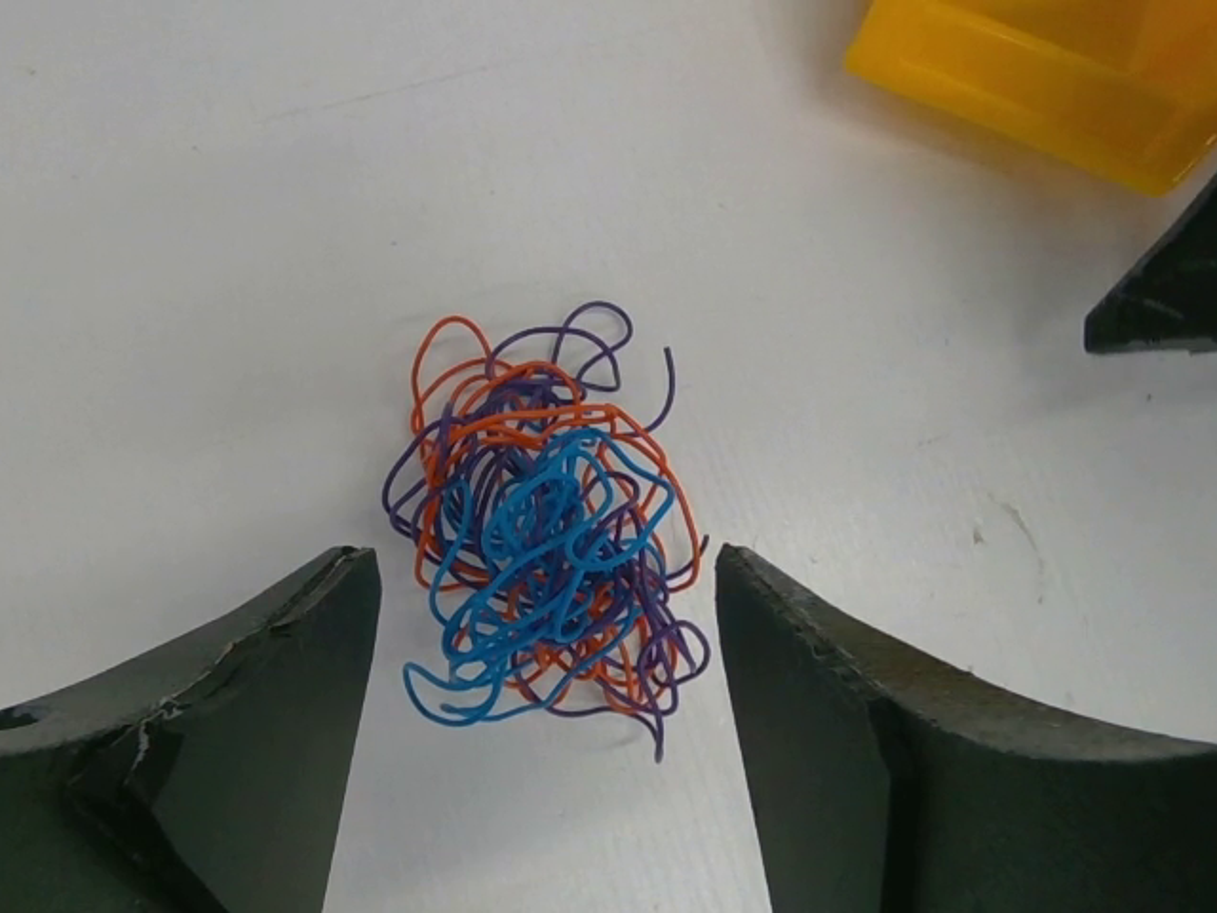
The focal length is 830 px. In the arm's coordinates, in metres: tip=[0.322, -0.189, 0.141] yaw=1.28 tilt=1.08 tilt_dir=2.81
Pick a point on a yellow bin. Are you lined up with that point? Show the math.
Yellow bin: pixel (1115, 80)
Spot straight below the gripper: (517, 593)
Error right in the image ≈ 0.198 m
Error up in the image ≈ 0.172 m
Image right, in the arm's axes = (cos(yaw), sin(yaw)) = (cos(1.28), sin(1.28)) = (0.287, 0.958)
Image up, in the arm's axes = (-sin(yaw), cos(yaw)) = (-0.958, 0.287)
Move = error right × image right + error up × image up = 0.198 × (0.287, 0.958) + 0.172 × (-0.958, 0.287) = (-0.108, 0.239) m
Target = tip + move = (0.322, -0.189) + (-0.108, 0.239) = (0.214, 0.050) m
Length of the move = √((-0.108)² + 0.239²) = 0.262 m
Lined up (within 0.02 m)? 0.262 ≥ 0.02, so no
